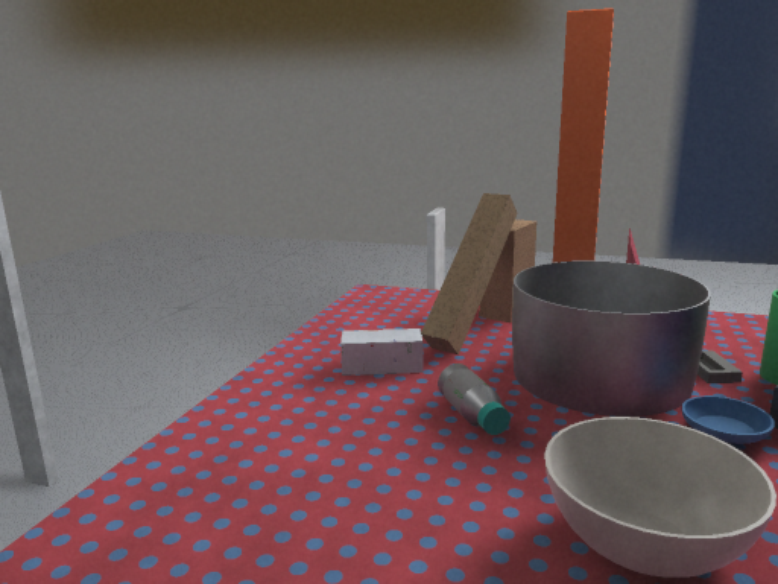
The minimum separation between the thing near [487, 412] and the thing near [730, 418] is 6.9 inches.
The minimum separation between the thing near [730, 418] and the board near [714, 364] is 3.1 inches.
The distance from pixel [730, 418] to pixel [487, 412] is 10.2 inches.
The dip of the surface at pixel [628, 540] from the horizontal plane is 77 degrees.
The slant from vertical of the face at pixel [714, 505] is 39 degrees.
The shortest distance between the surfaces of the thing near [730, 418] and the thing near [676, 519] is 3.9 inches.
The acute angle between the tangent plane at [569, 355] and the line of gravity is 2 degrees.
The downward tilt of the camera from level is 17 degrees.
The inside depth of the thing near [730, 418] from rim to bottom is 0.6 inches.
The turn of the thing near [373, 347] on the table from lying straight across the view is 2 degrees.
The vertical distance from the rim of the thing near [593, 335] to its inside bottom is 4.5 inches.
